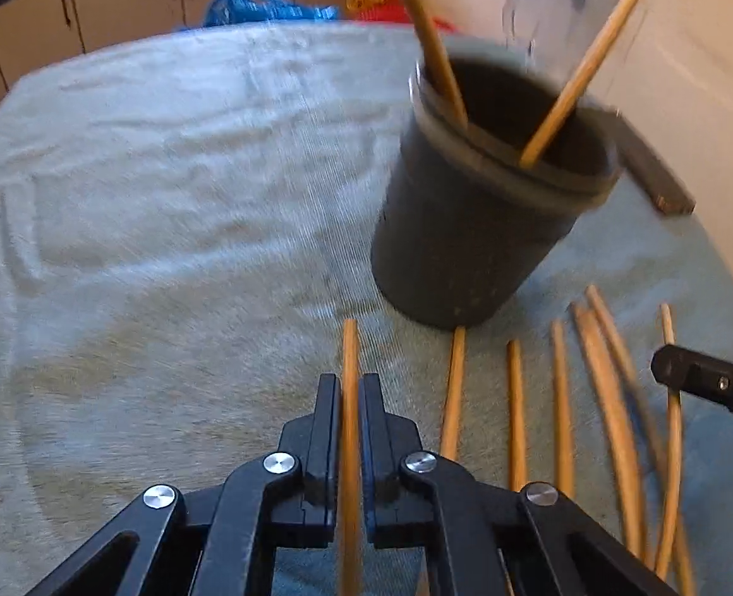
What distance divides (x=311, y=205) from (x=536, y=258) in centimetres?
12.2

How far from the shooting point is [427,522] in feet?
0.224

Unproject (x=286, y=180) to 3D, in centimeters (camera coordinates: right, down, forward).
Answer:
(-4.6, -6.8, 21.5)

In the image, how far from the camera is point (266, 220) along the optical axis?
0.648 feet

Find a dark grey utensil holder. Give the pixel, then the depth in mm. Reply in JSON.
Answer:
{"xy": [486, 206], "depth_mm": 114}

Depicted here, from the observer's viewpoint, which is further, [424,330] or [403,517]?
[424,330]

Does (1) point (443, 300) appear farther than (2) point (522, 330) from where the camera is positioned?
No

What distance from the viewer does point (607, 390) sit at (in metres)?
0.172

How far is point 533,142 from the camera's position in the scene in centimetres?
13.6

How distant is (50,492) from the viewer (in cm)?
10.6

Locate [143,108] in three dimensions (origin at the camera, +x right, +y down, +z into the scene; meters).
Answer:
(-0.172, -0.146, 0.239)

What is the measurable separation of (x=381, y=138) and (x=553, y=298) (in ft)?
0.503

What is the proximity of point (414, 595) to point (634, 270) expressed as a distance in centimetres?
24.7

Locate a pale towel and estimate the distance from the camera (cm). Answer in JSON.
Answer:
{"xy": [164, 218], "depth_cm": 18.8}

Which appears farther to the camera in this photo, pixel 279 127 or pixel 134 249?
pixel 279 127

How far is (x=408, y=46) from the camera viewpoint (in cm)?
35.6

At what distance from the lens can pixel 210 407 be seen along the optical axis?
0.144m

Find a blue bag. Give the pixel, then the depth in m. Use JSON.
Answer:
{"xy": [265, 7], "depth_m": 0.560}

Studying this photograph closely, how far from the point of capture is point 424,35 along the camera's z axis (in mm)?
108

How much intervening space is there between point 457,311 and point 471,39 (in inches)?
16.99
